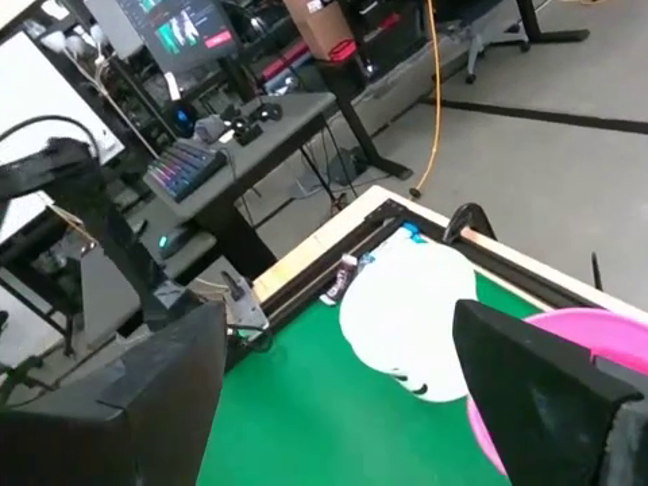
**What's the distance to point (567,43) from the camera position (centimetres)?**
274 cm

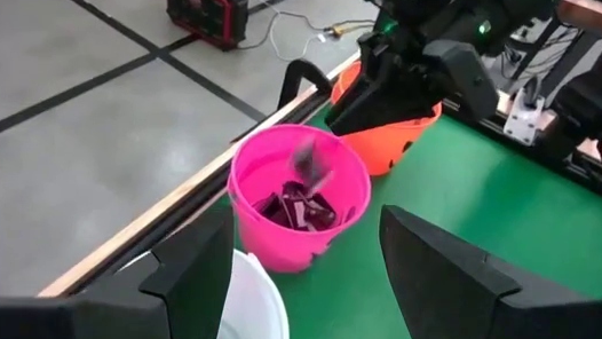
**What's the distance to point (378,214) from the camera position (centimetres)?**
52 cm

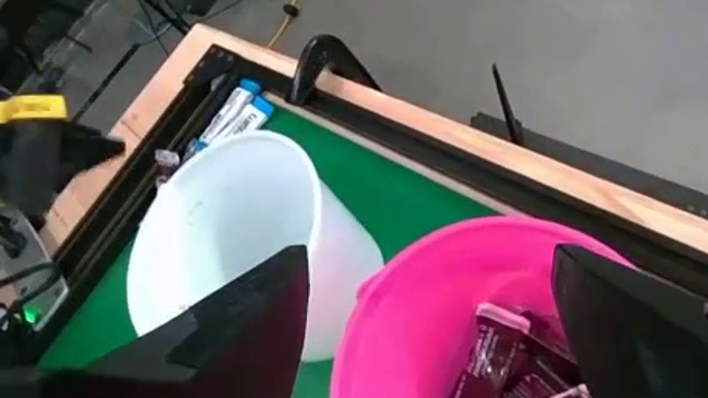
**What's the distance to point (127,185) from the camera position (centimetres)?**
58 cm

